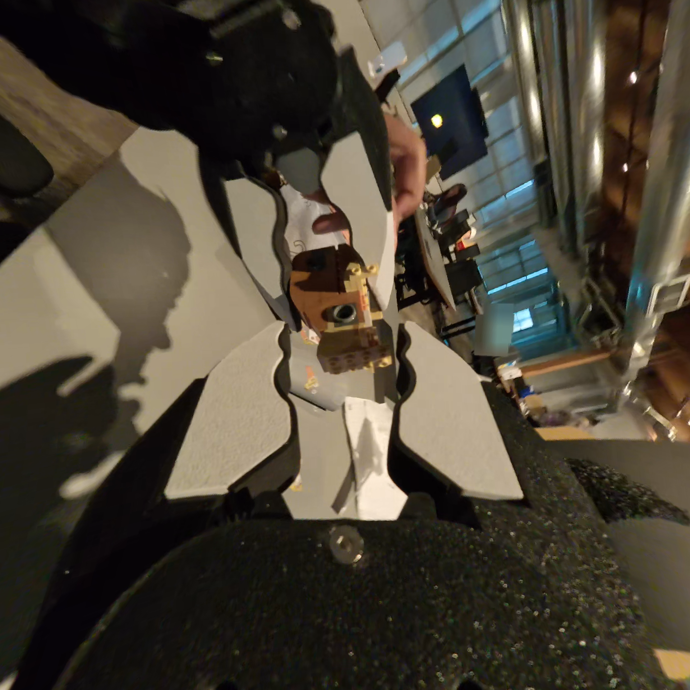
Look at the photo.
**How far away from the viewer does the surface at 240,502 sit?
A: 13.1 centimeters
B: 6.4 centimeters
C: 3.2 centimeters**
B

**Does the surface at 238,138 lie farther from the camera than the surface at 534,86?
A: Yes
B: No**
B

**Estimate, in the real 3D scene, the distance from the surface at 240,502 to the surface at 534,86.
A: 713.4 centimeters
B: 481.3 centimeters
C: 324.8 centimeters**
A

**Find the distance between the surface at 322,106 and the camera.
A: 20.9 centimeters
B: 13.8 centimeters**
B

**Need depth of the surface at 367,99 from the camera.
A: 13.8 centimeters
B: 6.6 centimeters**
A

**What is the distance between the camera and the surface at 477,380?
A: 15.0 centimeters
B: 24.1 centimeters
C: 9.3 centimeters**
C

